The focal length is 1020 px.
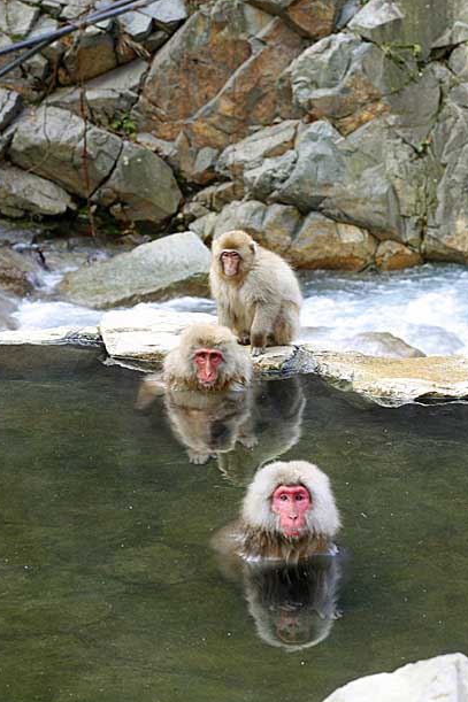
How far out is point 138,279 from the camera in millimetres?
10579

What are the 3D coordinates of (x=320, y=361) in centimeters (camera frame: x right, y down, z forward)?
(54, 7, 642)

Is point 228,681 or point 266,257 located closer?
point 228,681

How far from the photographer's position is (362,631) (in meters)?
3.31

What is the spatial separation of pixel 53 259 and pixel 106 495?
26.1 feet

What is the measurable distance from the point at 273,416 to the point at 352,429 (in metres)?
0.53

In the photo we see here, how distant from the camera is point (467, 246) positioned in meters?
11.6

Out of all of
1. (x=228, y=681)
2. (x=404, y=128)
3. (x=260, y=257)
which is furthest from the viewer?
(x=404, y=128)

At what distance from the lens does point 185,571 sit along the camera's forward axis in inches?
146

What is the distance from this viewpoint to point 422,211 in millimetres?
11628

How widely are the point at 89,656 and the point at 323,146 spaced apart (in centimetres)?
912

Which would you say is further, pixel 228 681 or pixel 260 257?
pixel 260 257

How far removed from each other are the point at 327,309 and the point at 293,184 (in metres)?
1.81

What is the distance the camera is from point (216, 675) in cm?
303

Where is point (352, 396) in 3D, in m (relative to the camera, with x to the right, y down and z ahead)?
(0.67, 0.26, 5.78)

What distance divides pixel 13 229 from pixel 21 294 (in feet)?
6.66

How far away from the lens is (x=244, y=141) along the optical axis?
12.5m

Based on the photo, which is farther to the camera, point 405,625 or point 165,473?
point 165,473

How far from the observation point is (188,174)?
12883 millimetres

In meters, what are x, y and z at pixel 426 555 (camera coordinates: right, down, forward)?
(0.72, 0.77, 3.83)

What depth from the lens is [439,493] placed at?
4.42 m

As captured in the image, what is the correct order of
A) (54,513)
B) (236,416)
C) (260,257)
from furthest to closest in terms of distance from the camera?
(260,257) > (236,416) > (54,513)

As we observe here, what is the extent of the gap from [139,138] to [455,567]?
1000 cm
